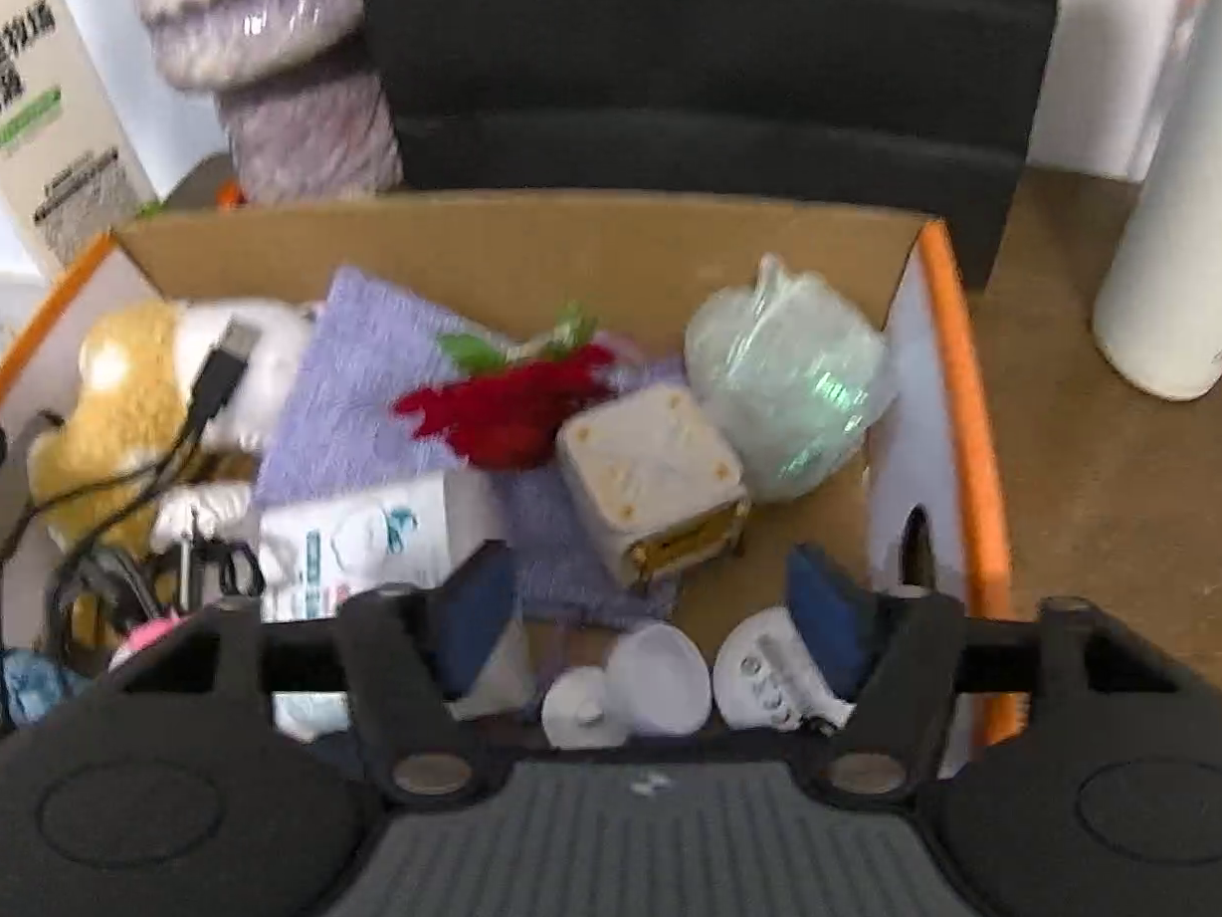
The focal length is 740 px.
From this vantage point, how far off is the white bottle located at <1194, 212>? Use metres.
About 0.193 m.
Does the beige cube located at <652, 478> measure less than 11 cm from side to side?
Yes.
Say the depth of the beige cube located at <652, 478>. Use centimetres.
About 19.3 cm.
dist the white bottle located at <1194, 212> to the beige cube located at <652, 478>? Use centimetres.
About 19.7 cm.
